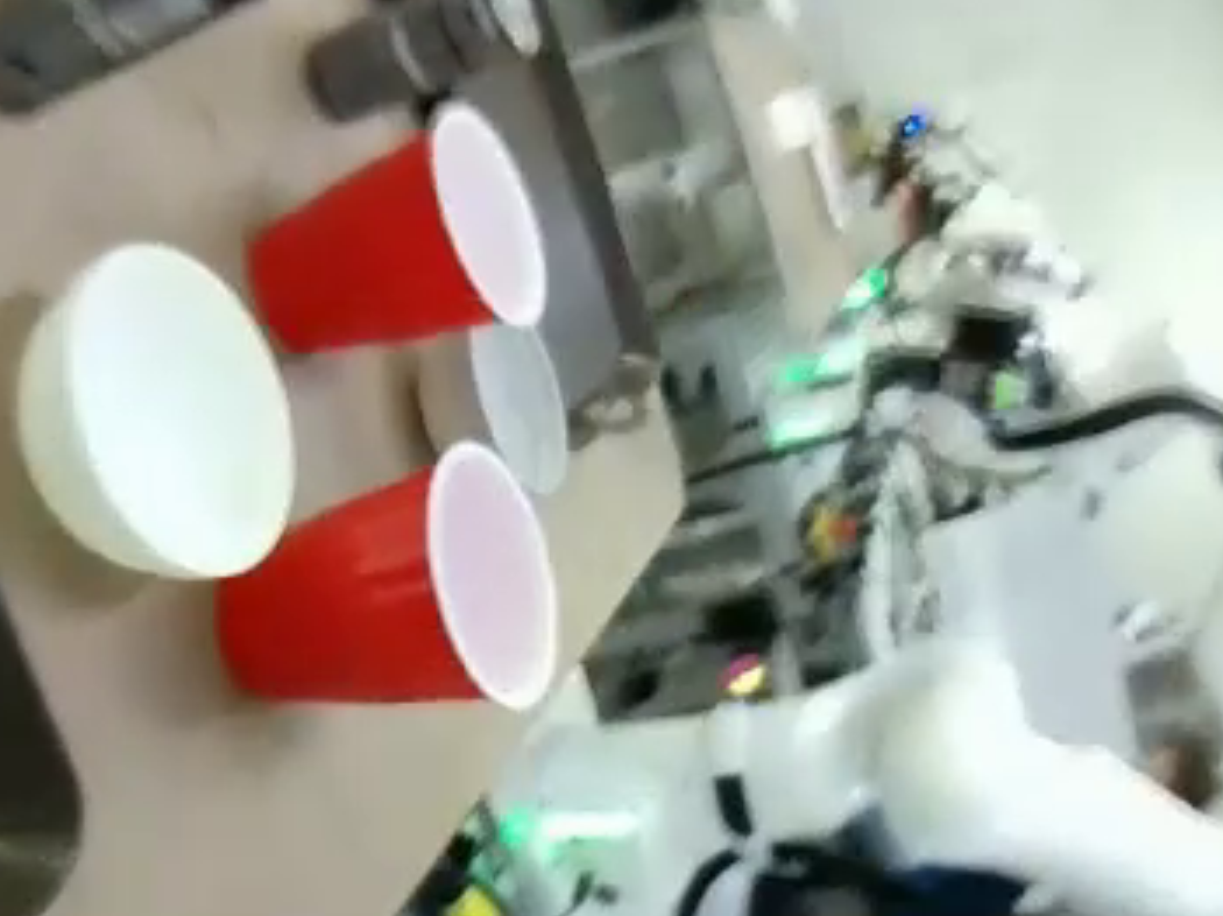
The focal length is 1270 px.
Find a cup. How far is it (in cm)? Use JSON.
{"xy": [410, 592], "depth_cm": 42.5}
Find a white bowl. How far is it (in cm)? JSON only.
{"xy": [152, 407], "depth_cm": 40.4}
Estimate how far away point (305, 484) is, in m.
0.556
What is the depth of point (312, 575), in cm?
45.2
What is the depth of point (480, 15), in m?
0.600
